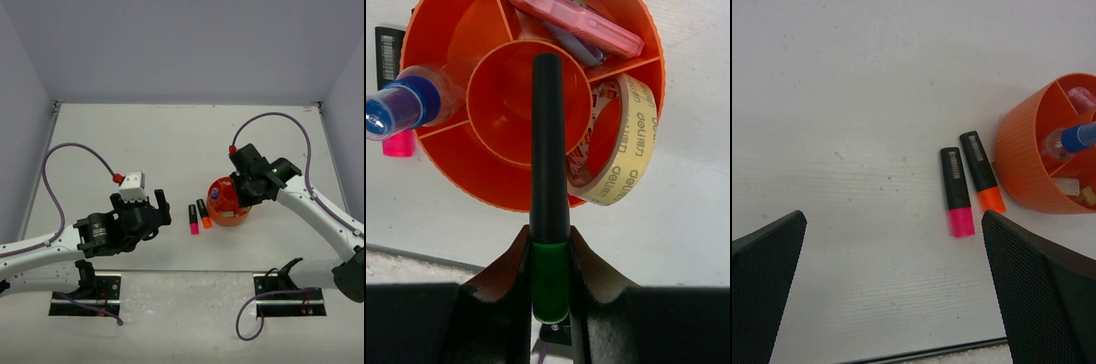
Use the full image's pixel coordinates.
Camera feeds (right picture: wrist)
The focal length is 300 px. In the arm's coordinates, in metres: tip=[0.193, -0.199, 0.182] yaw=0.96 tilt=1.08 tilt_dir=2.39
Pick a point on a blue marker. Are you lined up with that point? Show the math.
Blue marker: at (1087, 136)
Going straight down, the gripper lands at: (855, 242)
Gap right in the picture ≈ 0.169 m
Gap up in the picture ≈ 0.082 m
Picture right, in the arm's axes = (cos(yaw), sin(yaw)) = (cos(0.96), sin(0.96)) = (0.574, 0.819)
Picture up, in the arm's axes = (-sin(yaw), cos(yaw)) = (-0.819, 0.574)
Move = gap right · picture right + gap up · picture up = 0.169 · (0.574, 0.819) + 0.082 · (-0.819, 0.574) = (0.030, 0.185) m
New position = tip + move = (0.193, -0.199) + (0.030, 0.185) = (0.223, -0.014) m
Distance to move = √(0.030² + 0.185²) = 0.187 m
Lined up (within 0.02 m)? 0.187 ≥ 0.02, so no
